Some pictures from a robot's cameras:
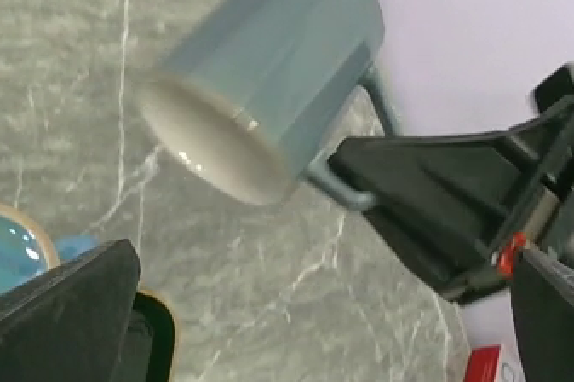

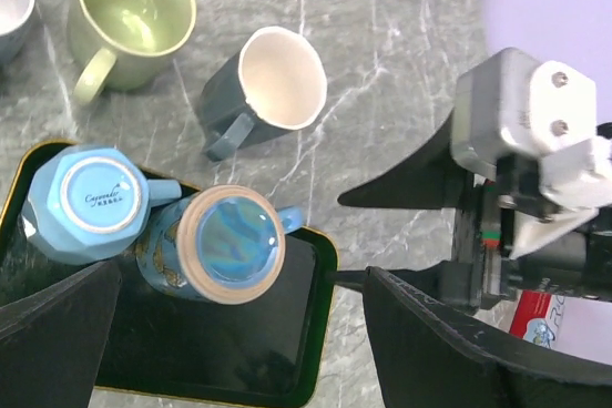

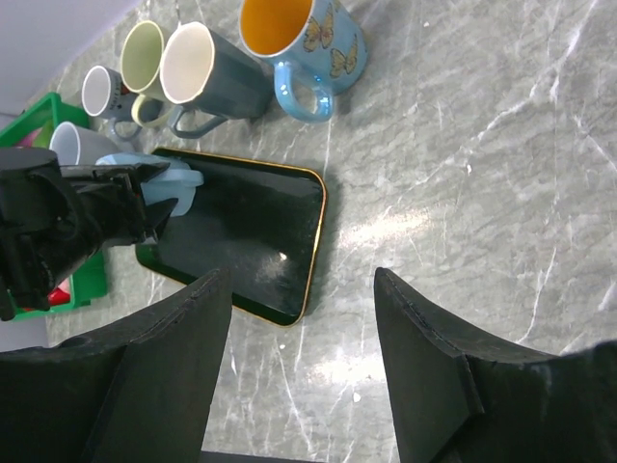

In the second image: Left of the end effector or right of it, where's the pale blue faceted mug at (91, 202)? Left.
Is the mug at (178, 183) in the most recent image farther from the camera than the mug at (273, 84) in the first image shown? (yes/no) Yes.
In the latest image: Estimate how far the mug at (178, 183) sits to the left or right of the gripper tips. Left 17.4cm.
